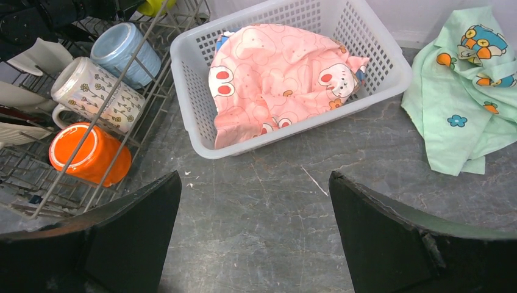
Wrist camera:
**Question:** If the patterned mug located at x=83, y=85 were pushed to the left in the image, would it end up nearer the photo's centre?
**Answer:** no

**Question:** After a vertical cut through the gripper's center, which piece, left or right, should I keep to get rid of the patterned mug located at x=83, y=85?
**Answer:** right

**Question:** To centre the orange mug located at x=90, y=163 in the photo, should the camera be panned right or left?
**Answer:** left

